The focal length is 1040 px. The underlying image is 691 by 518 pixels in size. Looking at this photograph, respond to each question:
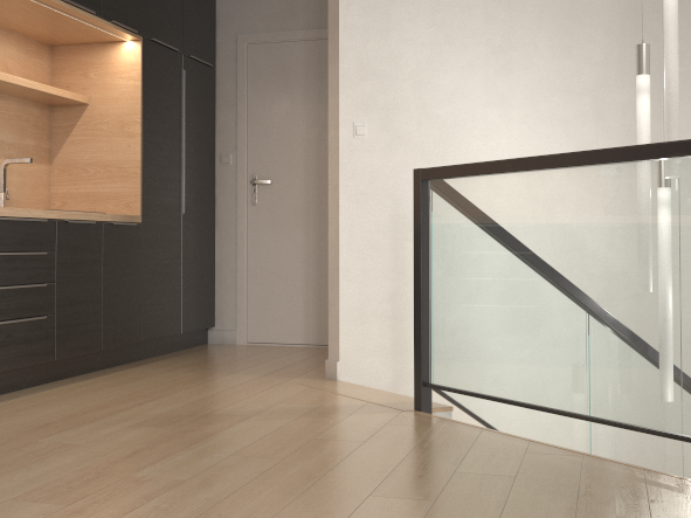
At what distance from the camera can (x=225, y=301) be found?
7.11 m

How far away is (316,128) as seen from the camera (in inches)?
273

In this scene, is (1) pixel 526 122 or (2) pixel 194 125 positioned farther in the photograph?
(2) pixel 194 125

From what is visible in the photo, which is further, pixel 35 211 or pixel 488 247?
pixel 35 211

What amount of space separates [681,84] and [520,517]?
14.3ft

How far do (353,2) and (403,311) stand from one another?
63.6 inches

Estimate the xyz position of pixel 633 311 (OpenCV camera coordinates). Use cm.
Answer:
(90, 16, 340)

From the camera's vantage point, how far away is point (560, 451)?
11.7 ft

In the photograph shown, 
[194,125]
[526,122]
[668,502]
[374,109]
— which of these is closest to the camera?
[668,502]

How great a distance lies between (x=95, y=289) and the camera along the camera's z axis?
212 inches

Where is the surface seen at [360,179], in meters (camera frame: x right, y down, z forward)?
(0.08, -0.41, 5.33)

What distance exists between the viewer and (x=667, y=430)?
3.30 m

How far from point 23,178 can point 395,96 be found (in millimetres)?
2155

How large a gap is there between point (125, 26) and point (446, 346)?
8.95 feet

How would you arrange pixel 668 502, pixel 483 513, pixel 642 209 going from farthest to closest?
pixel 642 209 > pixel 668 502 > pixel 483 513

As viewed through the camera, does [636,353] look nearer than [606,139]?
Yes

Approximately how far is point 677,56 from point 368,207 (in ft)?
5.35

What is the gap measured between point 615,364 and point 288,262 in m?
3.76

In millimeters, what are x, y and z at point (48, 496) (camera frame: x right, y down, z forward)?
(-808, 646, 2794)

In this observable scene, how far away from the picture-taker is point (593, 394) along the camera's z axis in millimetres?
3553

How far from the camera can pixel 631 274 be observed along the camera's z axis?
3.40 m

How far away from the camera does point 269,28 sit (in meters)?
7.01

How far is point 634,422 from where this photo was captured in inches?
134
